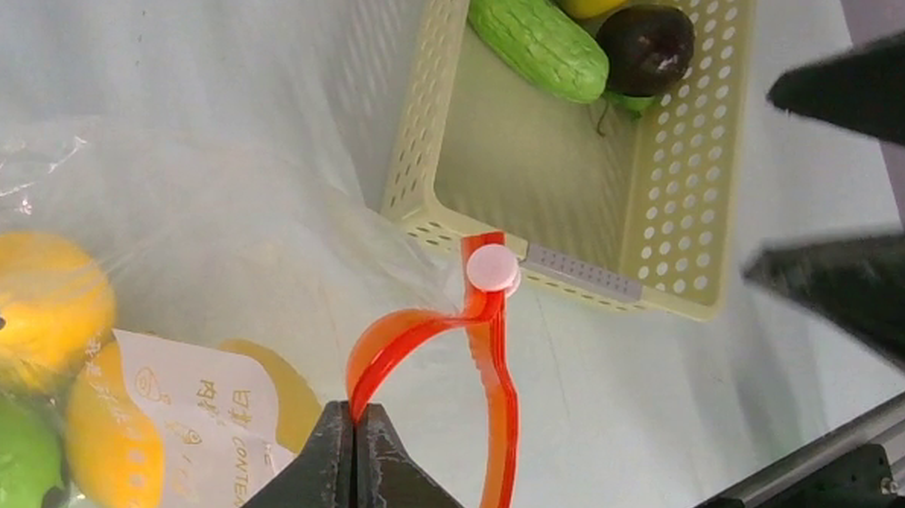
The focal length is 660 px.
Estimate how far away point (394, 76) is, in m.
0.42
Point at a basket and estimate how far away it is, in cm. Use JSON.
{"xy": [609, 204], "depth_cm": 47.1}
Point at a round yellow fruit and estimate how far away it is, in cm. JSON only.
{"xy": [26, 300], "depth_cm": 26.6}
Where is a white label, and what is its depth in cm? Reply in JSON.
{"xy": [201, 388], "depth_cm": 28.5}
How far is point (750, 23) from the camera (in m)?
0.42
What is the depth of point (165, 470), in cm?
27.9
